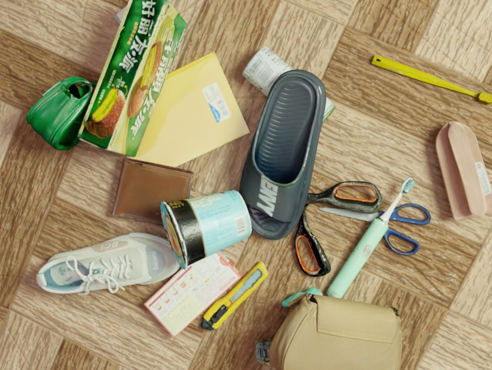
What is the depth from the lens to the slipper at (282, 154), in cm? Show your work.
Edge pixels: (298, 69), (264, 238)
Physical size across the view ≈ 25.7 cm
Size in pixels = √((298 - 264)² + (238 - 69)²) = 172 px
Focal length ≈ 640 px
Distance from the camera = focal length · physical size / size in pixels = 640 · 25.7 / 172 = 95.6 cm
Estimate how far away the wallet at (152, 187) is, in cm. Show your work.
Edge pixels: (118, 182), (188, 196)
Physical size across the view ≈ 11.8 cm
Size in pixels = √((188 - 118)² + (196 - 182)²) = 71 px
Distance from the camera = focal length · physical size / size in pixels = 640 · 11.8 / 71 = 106.4 cm
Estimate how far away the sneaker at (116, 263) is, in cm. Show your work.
Edge pixels: (36, 283), (173, 250)
Physical size across the view ≈ 23.1 cm
Size in pixels = √((173 - 36)² + (283 - 250)²) = 141 px
Distance from the camera = focal length · physical size / size in pixels = 640 · 23.1 / 141 = 104.9 cm
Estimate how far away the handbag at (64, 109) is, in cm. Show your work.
Edge pixels: (77, 76), (55, 149)
Physical size across the view ≈ 12.1 cm
Size in pixels = √((77 - 55)² + (149 - 76)²) = 76 px
Distance from the camera = focal length · physical size / size in pixels = 640 · 12.1 / 76 = 101.9 cm
